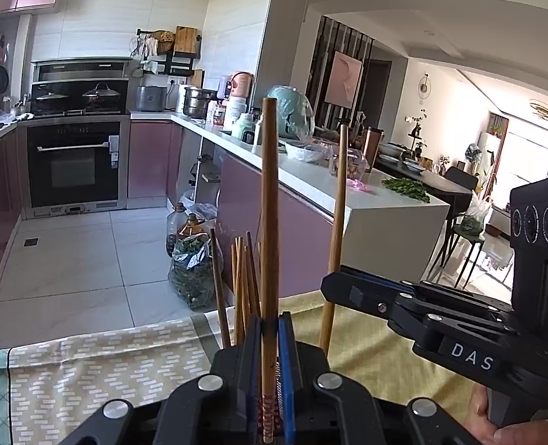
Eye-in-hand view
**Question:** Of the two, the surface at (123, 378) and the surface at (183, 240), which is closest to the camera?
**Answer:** The surface at (123, 378)

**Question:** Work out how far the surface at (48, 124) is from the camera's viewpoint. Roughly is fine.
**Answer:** 1.7 m

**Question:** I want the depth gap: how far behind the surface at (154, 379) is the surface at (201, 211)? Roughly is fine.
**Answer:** 1.5 m

